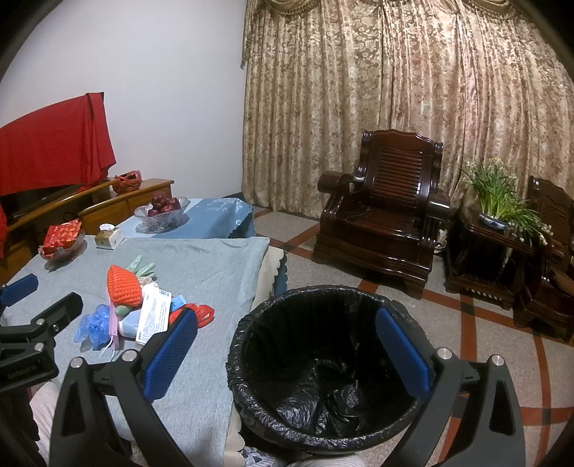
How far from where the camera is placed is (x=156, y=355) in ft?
0.236

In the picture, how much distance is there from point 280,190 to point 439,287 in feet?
6.334

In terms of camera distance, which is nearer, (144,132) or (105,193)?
(105,193)

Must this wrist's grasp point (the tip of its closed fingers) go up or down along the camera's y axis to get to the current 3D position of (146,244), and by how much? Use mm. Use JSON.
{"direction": "up", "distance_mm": 39}

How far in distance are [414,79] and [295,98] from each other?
4.089 ft

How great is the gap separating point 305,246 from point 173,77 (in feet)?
6.901

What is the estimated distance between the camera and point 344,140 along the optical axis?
1923 mm

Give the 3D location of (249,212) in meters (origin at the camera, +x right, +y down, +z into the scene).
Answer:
(-0.211, -0.179, 1.199)

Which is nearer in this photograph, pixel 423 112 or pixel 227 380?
pixel 227 380

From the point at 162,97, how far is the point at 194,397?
2.293 m

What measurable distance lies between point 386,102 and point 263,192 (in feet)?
5.739

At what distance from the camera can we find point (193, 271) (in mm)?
549

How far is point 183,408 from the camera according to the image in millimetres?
228

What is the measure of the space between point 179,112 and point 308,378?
2.348 meters

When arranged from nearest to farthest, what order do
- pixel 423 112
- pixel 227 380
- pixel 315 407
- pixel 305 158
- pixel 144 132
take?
pixel 227 380 → pixel 315 407 → pixel 423 112 → pixel 144 132 → pixel 305 158

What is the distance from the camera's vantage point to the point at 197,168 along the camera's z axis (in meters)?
2.147

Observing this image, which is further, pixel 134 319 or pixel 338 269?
pixel 338 269

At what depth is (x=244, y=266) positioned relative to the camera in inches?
20.71

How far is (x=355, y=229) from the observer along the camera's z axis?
1.298 meters

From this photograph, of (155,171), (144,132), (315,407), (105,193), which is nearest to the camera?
(315,407)

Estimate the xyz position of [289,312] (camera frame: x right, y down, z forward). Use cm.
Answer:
(0.5, 13.9, 43.9)

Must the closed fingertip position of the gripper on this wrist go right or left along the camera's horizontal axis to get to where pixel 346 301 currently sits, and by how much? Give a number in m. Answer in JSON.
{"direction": "right", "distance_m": 0.123}

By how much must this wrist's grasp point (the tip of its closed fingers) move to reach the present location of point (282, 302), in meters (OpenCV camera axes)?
(-0.011, 0.076, 0.294)

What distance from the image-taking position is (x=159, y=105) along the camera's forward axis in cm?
150.2

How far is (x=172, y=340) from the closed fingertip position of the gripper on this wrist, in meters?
0.070

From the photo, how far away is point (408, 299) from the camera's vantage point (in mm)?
1162

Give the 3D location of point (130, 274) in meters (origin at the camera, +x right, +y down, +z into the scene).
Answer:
(-0.338, 0.064, 0.387)
